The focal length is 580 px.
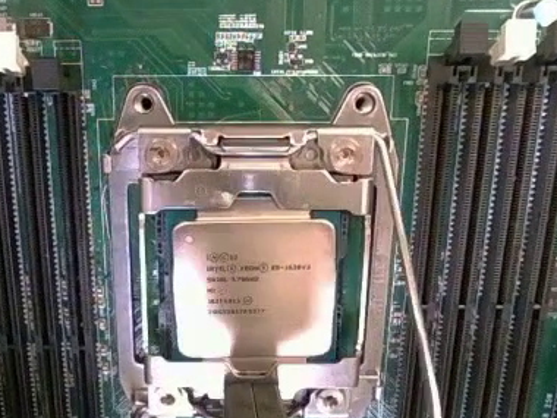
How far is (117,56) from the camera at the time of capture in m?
0.144

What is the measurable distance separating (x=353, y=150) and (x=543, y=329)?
0.077 m

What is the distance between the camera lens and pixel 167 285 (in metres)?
0.155

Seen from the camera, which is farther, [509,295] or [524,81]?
[509,295]

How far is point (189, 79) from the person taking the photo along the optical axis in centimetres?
14.7

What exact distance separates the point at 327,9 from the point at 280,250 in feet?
0.199

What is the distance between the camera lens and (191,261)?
0.148m

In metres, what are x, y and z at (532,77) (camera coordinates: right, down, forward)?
(0.058, -0.030, 0.143)

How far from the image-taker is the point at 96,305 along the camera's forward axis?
0.515ft

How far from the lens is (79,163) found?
147mm

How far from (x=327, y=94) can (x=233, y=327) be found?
0.066m

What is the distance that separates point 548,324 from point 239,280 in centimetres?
9.0

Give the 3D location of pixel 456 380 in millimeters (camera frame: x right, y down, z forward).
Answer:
(51, 49, 170)

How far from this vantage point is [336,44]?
14.9 centimetres

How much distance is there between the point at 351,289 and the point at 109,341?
7.0 cm

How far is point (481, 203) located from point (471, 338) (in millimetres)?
39

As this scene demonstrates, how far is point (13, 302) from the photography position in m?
0.154

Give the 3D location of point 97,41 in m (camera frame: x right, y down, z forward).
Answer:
(-0.046, -0.042, 0.143)

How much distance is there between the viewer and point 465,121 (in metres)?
0.153
